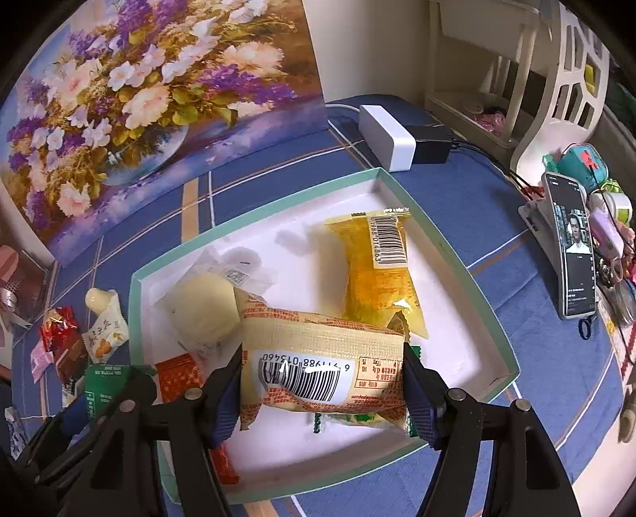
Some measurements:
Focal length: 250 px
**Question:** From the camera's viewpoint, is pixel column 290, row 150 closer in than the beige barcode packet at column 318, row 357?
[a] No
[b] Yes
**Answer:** a

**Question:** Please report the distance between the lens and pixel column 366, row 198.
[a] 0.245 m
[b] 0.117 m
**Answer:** a

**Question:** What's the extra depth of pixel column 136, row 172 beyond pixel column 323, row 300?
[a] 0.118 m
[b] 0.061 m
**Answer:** b

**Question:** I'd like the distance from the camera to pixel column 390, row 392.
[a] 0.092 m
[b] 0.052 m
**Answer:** a

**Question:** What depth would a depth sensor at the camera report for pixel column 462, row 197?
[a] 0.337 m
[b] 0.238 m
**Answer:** b

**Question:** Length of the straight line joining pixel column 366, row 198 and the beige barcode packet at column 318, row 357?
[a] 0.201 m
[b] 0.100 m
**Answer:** a

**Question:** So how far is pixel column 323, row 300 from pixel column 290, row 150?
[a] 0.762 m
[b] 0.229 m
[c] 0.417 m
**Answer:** b

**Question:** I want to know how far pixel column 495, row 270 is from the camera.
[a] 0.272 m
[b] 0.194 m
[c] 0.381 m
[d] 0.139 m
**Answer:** b

